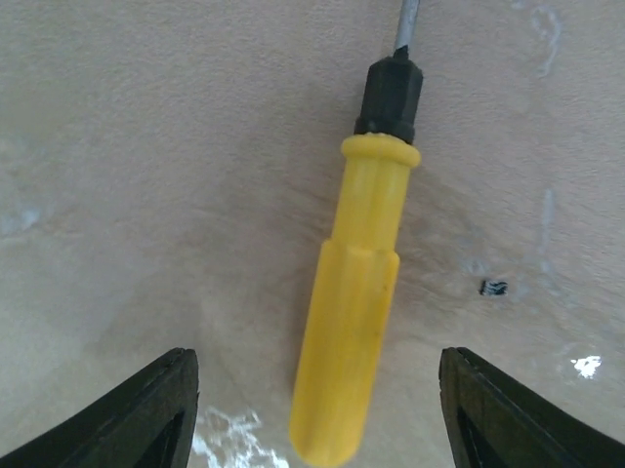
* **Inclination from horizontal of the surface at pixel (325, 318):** 54 deg
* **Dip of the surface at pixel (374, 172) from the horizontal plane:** 18 deg
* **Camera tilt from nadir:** 7 deg
